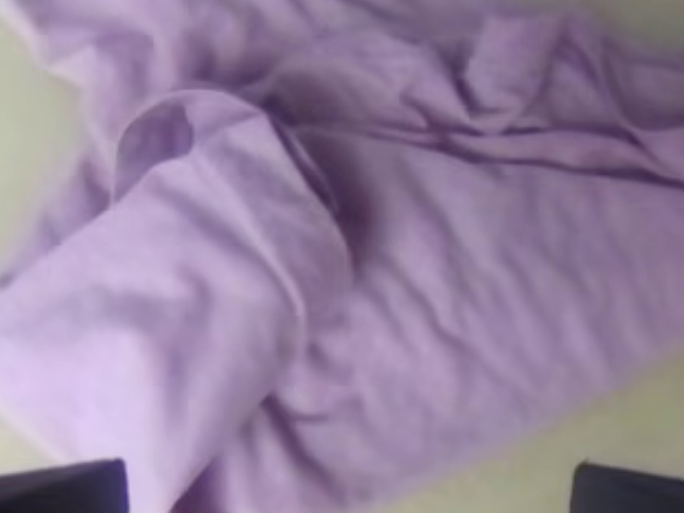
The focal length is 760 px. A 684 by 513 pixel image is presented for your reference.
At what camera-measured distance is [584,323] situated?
0.27 metres

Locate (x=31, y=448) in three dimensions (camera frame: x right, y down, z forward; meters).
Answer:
(-0.097, 0.059, 0.218)

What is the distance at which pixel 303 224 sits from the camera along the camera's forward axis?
218mm

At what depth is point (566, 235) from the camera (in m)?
0.28

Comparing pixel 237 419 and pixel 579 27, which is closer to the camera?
pixel 237 419

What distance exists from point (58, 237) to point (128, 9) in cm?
9.3

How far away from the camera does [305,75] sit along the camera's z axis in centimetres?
26.7

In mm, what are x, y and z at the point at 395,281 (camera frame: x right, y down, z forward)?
(19, 9, 261)

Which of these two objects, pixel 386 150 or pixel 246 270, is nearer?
pixel 246 270

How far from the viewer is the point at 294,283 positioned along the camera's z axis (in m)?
0.21

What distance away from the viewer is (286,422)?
9.35 inches

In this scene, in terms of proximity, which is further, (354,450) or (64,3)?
(64,3)

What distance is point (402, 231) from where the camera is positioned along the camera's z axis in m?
0.26

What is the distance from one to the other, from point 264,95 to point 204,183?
0.194 feet

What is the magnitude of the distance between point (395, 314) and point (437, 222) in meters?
0.04

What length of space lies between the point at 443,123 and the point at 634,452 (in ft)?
0.46

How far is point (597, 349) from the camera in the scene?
27.0 centimetres

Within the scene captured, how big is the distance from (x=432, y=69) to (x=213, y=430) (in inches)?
5.94

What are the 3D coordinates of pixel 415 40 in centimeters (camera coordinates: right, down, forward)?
(2.8, -8.3, 28.0)

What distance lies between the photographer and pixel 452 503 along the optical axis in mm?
238
